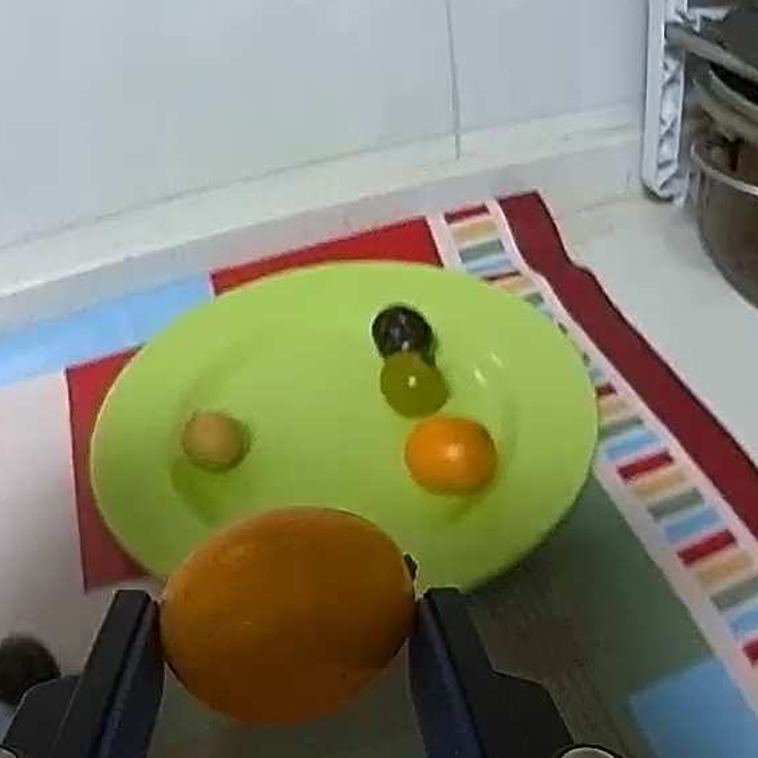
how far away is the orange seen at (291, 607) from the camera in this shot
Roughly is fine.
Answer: 11 cm
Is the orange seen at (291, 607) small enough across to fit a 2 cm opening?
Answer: No
